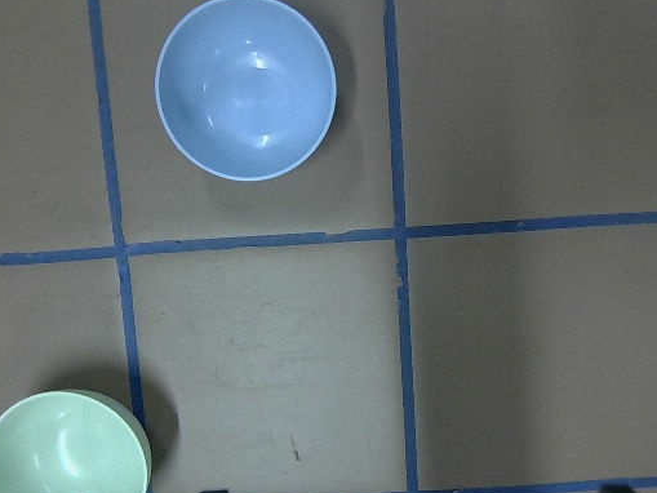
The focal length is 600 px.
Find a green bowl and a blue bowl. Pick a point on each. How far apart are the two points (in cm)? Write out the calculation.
Green bowl: at (66, 458), depth ~ 53.3 cm
Blue bowl: at (247, 83), depth ~ 48.7 cm
Gap across the image ~ 36.2 cm
Depth gap = 53.3 - 48.7 = 4.6 cm
Distance = sqrt(gap across the image**2 + depth gap**2) = sqrt(36.2**2 + 4.6**2) = 36.5 cm
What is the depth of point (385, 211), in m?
0.511
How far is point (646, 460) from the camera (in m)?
0.539
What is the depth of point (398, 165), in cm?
50.6
